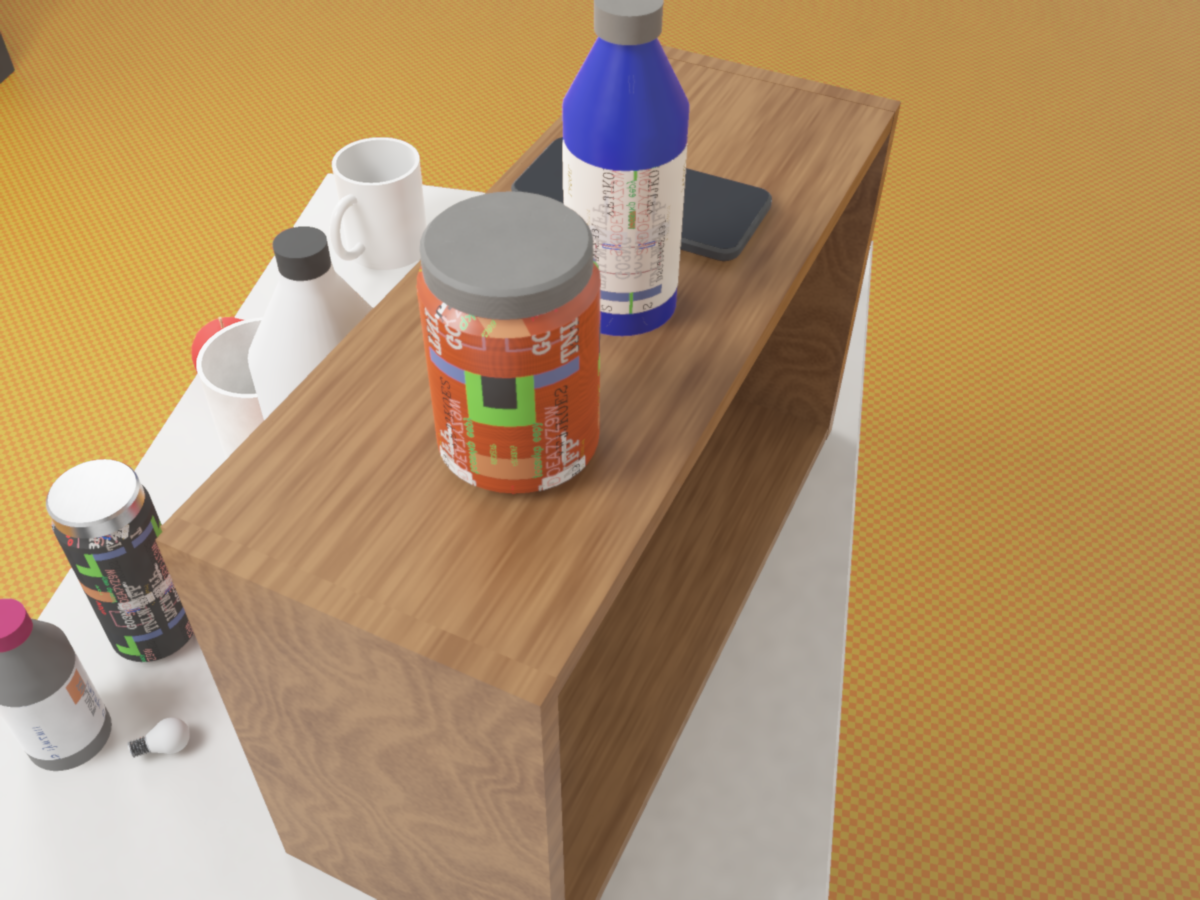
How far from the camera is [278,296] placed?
2.184ft

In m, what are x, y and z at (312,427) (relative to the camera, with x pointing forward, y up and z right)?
(0.559, 0.011, -0.137)

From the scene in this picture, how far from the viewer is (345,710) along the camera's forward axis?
541 mm

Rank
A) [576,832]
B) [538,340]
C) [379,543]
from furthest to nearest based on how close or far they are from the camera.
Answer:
[576,832], [379,543], [538,340]

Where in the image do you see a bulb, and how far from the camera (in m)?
(162, 738), 0.762 m

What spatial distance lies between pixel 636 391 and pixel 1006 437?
1.41 m

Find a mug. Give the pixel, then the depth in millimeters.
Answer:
(378,208), 1089 millimeters

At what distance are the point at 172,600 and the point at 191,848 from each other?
0.540 feet

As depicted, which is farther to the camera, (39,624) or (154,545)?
(154,545)

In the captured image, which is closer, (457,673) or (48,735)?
(457,673)

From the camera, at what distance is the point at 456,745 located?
20.17 inches

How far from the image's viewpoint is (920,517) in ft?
5.68

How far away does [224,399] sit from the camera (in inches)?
34.12

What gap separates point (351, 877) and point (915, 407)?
139.7 cm

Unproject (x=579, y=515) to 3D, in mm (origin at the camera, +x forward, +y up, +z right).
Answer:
(522, -29, -9)

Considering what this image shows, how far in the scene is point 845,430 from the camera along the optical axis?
992mm

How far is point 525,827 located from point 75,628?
464 mm

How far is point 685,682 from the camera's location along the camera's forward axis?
0.80 metres

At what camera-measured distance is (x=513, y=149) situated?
2.41 metres
